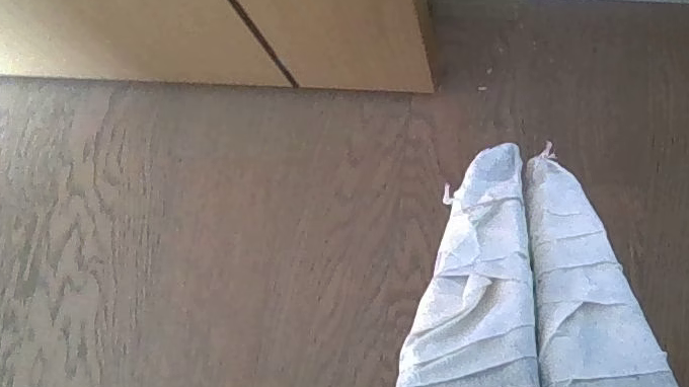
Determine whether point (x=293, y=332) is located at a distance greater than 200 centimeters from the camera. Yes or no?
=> no
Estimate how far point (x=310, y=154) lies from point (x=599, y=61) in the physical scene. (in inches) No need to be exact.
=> 14
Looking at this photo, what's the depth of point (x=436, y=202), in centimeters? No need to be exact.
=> 72
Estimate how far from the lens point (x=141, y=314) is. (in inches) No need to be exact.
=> 30
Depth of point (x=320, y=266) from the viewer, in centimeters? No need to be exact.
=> 73
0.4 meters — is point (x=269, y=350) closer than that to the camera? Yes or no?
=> no
